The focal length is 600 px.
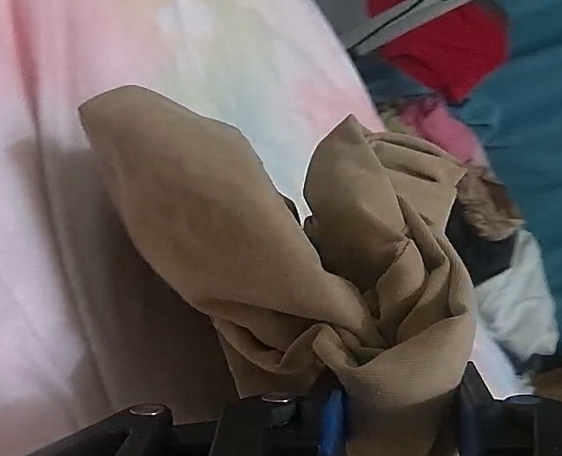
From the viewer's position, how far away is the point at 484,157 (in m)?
1.566

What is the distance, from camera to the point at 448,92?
4.329 ft

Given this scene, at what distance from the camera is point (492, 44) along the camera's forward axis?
1.245 m

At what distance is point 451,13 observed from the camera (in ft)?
4.091

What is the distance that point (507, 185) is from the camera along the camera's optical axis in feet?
5.624

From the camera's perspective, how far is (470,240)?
134.7 centimetres

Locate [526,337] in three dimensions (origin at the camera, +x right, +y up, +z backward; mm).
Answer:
(565, -259, -1298)

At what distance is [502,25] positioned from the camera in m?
1.250

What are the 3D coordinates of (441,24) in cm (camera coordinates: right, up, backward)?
(34.7, 46.2, -126.0)

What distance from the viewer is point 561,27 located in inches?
56.67

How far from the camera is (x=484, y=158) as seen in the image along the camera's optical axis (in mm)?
1565
